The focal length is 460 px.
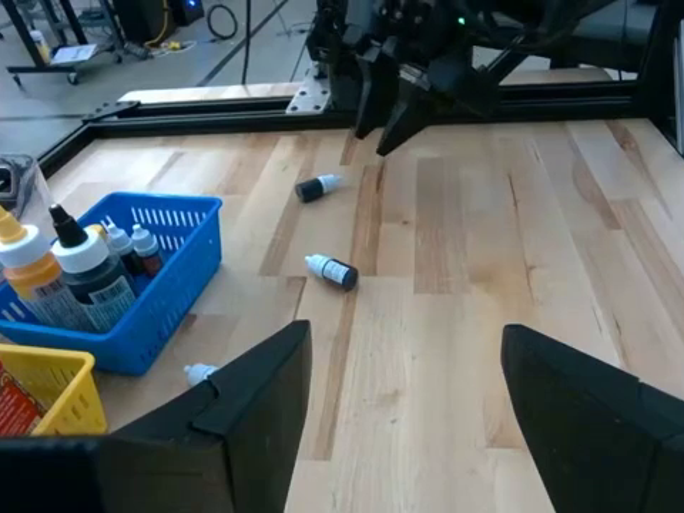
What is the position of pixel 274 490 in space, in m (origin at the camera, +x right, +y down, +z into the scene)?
(-0.012, 0.041, 0.080)

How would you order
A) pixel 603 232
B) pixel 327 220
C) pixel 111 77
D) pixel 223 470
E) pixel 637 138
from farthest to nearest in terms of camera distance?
pixel 111 77 > pixel 637 138 > pixel 327 220 > pixel 603 232 > pixel 223 470

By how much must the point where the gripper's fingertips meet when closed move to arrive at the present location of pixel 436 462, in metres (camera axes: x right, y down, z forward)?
(0.037, 0.094, 0.143)

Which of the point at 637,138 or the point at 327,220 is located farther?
the point at 637,138

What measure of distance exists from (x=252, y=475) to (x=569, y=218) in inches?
15.77

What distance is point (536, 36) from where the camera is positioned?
0.374 metres

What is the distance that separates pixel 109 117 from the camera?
2.196 ft

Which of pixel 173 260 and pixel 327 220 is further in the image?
pixel 327 220

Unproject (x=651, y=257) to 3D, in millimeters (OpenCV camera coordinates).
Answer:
(246, 1, 351)

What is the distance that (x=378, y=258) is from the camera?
1.280ft

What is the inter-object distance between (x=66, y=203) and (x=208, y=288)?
0.255 m

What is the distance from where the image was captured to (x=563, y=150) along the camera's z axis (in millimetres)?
494

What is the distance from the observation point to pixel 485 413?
26.9 centimetres

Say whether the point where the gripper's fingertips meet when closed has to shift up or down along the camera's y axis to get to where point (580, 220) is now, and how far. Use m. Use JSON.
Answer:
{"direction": "up", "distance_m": 0.052}

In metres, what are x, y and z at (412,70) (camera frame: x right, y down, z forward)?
(0.063, -0.166, 0.409)

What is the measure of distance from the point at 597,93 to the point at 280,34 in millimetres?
3744

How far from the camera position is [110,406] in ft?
1.009

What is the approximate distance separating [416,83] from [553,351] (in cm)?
34.8

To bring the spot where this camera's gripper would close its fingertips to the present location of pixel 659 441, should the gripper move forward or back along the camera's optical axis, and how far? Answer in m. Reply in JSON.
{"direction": "back", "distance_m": 0.053}

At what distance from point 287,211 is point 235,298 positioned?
12.1 cm

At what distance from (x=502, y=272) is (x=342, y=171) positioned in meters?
0.223

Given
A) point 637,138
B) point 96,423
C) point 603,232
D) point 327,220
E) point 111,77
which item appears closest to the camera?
point 96,423

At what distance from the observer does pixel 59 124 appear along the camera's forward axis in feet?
9.808

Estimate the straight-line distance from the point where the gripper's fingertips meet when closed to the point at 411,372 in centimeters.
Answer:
20.0

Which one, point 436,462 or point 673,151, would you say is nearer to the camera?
point 436,462

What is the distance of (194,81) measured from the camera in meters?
3.303

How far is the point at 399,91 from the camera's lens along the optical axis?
458 millimetres
